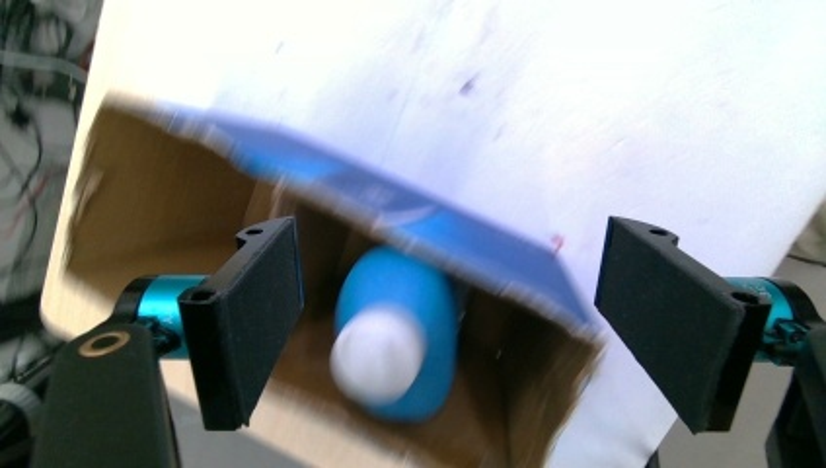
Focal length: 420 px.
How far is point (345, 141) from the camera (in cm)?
34.0
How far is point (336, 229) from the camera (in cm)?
32.6
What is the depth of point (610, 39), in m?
0.29
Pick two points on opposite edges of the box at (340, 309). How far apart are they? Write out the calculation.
Real span ~ 25.2 cm
Endpoints: (75, 187), (568, 415)
Span in pixels = sqrt((568 - 75)**2 + (415 - 187)**2) = 543 px
